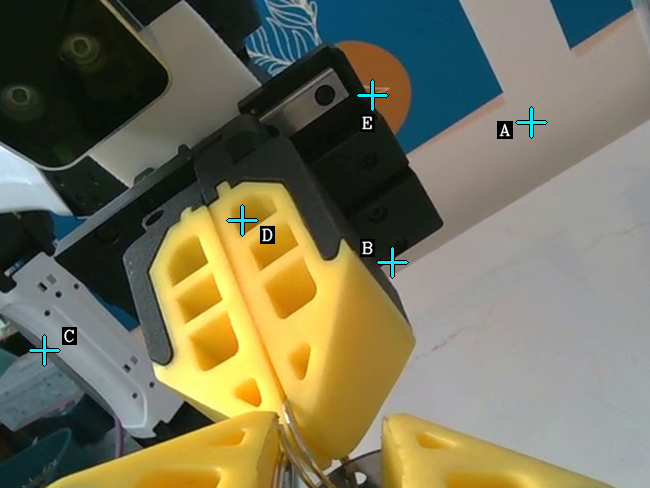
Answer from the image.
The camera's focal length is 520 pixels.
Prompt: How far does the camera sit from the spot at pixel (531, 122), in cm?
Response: 77.6 cm.

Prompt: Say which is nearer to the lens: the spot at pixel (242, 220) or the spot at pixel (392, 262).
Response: The spot at pixel (242, 220).

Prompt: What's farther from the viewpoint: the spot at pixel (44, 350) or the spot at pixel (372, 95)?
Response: The spot at pixel (372, 95).

